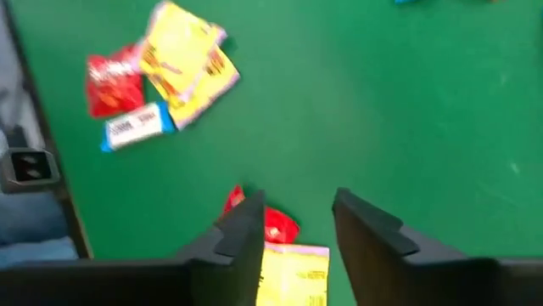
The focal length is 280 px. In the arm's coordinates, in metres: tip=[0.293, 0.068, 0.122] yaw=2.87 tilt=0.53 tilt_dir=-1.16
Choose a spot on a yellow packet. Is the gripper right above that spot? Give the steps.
Yellow packet: at (293, 272)
Going straight down, the gripper lands at: (344, 182)
Gap right in the image ≈ -0.042 m
Gap up in the image ≈ -0.077 m
Image right, in the arm's axes = (cos(yaw), sin(yaw)) = (cos(2.87), sin(2.87)) = (-0.963, 0.268)
Image up, in the arm's axes = (-sin(yaw), cos(yaw)) = (-0.268, -0.963)
Move = gap right · image right + gap up · image up = -0.042 · (-0.963, 0.268) + (-0.077) · (-0.268, -0.963) = (0.061, 0.063) m
Target = tip + move = (0.293, 0.068) + (0.061, 0.063) = (0.354, 0.131) m
Length of the move = √(0.061² + 0.063²) = 0.088 m
Lined up (within 0.02 m)? 0.088 ≥ 0.02, so no
